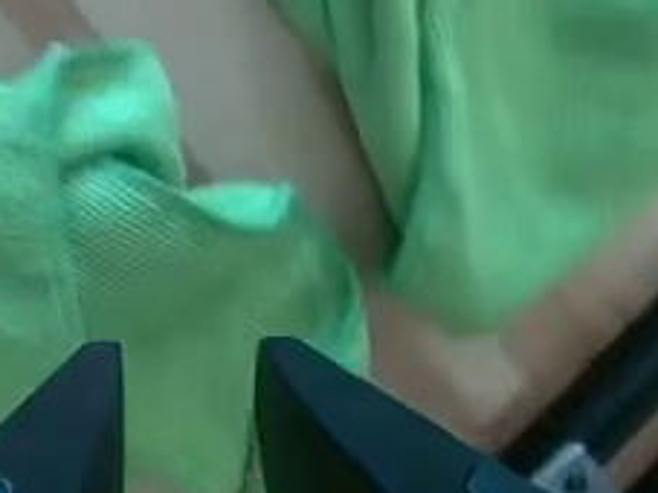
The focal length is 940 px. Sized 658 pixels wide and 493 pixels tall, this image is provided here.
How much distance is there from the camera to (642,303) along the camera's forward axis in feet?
1.281

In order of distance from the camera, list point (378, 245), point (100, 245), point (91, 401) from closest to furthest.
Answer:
point (91, 401), point (100, 245), point (378, 245)

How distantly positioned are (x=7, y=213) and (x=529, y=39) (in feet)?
0.616

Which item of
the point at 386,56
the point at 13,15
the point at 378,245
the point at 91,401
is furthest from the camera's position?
the point at 378,245

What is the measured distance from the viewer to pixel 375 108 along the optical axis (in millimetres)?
309

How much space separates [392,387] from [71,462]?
281 mm

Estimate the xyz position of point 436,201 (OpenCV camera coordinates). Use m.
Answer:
(0.032, -0.014, 0.312)

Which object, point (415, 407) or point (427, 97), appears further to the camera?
point (415, 407)

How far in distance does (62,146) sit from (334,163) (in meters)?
0.108

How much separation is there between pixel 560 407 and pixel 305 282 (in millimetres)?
120

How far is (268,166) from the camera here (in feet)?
1.028

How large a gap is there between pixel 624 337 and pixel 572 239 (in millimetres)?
55

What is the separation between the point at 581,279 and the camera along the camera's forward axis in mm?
376

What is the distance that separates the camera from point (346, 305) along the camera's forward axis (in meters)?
0.321

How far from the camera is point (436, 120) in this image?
1.020ft

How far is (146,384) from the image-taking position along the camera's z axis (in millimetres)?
272

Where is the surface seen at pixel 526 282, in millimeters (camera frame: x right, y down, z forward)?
(64, 12, 341)

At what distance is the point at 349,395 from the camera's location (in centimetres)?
9.2

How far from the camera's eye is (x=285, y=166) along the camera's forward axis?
316mm

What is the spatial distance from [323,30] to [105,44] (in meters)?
0.071

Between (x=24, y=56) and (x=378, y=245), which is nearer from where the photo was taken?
(x=24, y=56)

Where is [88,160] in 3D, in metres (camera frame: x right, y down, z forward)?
(-0.065, -0.023, 0.249)
